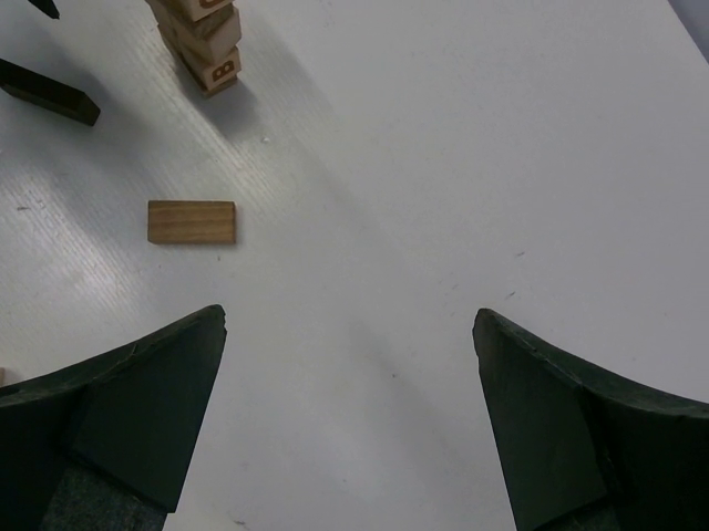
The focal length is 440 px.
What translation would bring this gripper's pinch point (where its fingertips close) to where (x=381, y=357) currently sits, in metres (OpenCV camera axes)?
(0.020, 0.057, 0.198)

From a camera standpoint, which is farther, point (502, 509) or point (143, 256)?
point (502, 509)

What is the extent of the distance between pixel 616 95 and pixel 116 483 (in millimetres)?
483

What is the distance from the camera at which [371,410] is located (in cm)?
34.2

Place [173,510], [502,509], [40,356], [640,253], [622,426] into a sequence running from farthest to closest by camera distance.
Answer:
1. [640,253]
2. [502,509]
3. [40,356]
4. [173,510]
5. [622,426]

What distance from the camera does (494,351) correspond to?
0.127m

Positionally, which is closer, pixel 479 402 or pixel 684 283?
pixel 479 402

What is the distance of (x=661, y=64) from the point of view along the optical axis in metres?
0.426

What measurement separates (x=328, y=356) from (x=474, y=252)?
15.0 cm

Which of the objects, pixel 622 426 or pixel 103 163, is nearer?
pixel 622 426

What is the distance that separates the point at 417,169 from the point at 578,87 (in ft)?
0.601

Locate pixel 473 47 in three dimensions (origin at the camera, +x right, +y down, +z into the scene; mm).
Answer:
(98, -192, 385)

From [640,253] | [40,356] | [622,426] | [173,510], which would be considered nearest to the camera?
[622,426]

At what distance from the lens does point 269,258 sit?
0.335 meters

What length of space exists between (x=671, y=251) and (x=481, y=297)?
0.204 m

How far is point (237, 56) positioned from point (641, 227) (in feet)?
1.256

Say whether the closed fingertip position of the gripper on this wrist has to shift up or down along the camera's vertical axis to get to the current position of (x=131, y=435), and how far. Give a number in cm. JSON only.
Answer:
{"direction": "down", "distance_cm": 1.8}

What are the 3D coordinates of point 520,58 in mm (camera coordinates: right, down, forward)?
(143, -187, 394)

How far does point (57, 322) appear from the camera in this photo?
30.1 centimetres

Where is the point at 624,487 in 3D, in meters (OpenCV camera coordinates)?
(0.039, 0.034, 0.064)

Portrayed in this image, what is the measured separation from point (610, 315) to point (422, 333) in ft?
0.594

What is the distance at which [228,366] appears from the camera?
0.323m

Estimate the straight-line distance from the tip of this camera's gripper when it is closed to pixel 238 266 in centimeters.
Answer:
20.2

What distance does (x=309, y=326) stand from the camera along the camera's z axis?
13.29 inches

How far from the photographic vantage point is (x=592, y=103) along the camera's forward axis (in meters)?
0.406

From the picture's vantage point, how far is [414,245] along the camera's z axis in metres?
0.360

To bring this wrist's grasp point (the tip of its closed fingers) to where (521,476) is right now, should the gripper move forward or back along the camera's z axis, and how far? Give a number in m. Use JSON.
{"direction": "back", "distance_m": 0.045}
